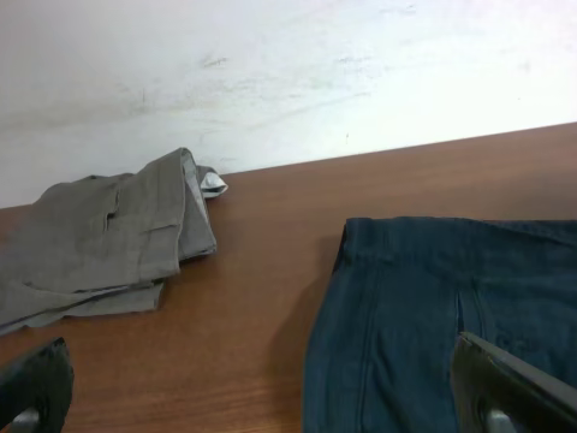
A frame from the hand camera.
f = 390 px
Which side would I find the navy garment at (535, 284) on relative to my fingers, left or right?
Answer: right
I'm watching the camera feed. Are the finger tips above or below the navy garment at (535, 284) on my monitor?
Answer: below
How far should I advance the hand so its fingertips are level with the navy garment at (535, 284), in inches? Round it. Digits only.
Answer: 7
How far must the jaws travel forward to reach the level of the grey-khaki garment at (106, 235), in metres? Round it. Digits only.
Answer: 0.31
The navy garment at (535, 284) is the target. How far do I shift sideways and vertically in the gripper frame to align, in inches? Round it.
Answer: right by 9, then down by 4
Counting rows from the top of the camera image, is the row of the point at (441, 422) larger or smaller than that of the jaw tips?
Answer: larger
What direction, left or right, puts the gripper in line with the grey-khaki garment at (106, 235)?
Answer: left
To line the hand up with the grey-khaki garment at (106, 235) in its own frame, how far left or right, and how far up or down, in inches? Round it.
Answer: left by 7, then down by 5
